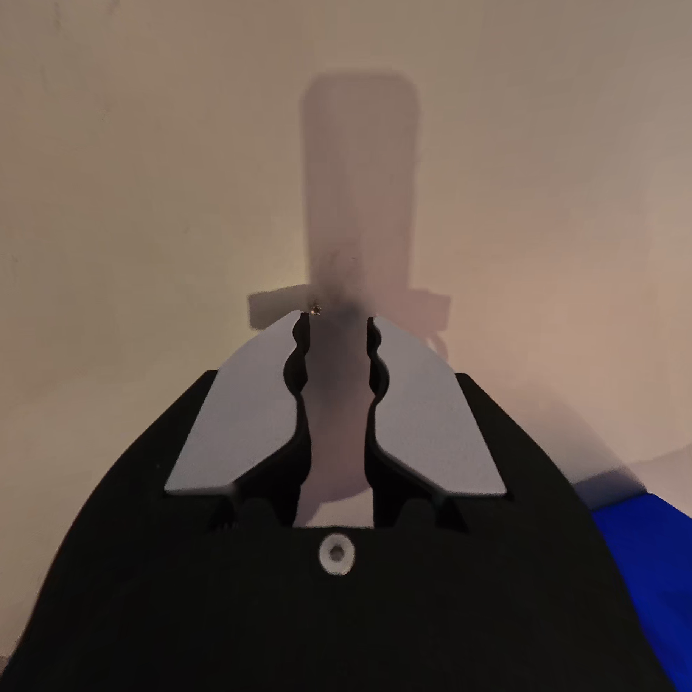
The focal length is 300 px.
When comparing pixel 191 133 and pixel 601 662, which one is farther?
pixel 191 133

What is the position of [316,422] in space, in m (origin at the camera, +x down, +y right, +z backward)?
(0.043, -0.017, -0.172)

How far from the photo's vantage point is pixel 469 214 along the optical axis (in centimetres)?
14.2

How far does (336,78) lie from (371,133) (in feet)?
0.079

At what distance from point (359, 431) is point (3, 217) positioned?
19.8cm

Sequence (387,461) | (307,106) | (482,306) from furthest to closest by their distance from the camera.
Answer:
(482,306) > (307,106) > (387,461)

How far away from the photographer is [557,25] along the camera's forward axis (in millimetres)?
121

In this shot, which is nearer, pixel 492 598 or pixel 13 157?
pixel 492 598

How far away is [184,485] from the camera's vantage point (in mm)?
61

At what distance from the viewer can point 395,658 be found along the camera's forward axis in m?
0.040

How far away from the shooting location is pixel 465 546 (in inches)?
1.99

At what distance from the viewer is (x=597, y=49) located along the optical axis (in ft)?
0.407

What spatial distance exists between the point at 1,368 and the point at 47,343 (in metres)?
0.030

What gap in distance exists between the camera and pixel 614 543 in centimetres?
17.5

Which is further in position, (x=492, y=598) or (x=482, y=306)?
(x=482, y=306)

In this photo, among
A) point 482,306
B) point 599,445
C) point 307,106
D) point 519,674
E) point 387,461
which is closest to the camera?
point 519,674

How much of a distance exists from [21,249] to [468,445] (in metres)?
0.201

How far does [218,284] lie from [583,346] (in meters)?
0.191

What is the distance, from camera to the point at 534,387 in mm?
171

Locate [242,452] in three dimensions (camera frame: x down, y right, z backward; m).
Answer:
(0.024, -0.023, -0.068)

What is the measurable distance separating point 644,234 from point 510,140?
0.266ft

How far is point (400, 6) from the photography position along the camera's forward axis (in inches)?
4.59

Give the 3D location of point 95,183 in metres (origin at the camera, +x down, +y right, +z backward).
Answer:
(-0.071, -0.110, -0.130)
